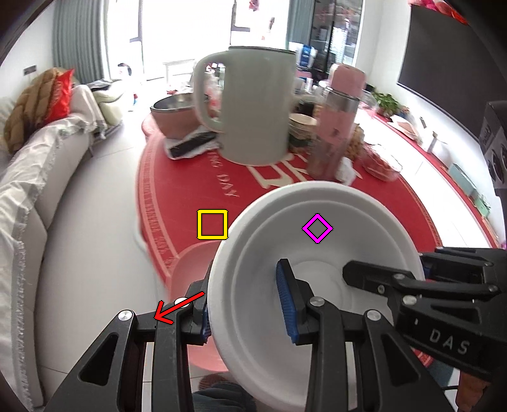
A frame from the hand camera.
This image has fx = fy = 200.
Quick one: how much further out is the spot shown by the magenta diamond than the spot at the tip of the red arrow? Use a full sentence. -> The spot shown by the magenta diamond is more remote from the camera than the spot at the tip of the red arrow by 53mm.
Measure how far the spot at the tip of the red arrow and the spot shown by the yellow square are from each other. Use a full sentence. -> Taking depth into account, the spot at the tip of the red arrow and the spot shown by the yellow square are 209mm apart.
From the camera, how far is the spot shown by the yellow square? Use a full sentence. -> From where the picture was taken, the spot shown by the yellow square is about 278mm away.
